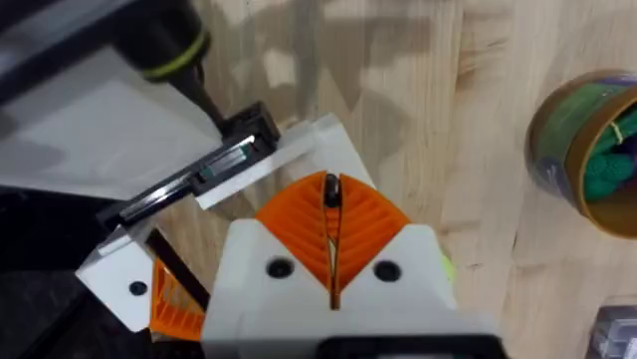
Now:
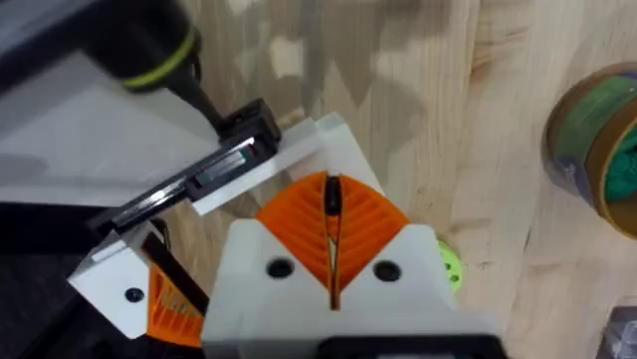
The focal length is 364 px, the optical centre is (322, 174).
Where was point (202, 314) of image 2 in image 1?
[203, 310]
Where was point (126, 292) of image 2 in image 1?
[131, 285]
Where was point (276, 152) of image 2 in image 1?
[275, 150]
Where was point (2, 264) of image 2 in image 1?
out of view
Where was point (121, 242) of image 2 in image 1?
[127, 237]
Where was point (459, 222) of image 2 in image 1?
[449, 225]
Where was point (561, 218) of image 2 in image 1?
[546, 220]
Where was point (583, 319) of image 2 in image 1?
[571, 319]
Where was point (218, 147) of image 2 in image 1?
[220, 144]
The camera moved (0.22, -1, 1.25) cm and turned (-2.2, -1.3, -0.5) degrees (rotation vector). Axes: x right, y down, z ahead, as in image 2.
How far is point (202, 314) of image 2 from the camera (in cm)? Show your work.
In image 1: (203, 310)
Lens distortion: small
With the camera's turn undone = (203, 310) rotated by (2.2, 1.3, 0.5) degrees = (212, 292)
Parallax in y = 292 - 314 = -22 px
Pixels from centre = 292 - 174 = 118 px
Depth = (focal length × move down - pixels from centre × move ahead) / parallax = (364 × (-1) - 118 × 1.25) / (-22) = (-364 - 147.5) / (-22) = -511.5 / (-22) = 23.2 cm
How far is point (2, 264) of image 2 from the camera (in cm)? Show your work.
In image 1: out of view, so can't triangulate
Estimated depth ≈ 160.8 cm
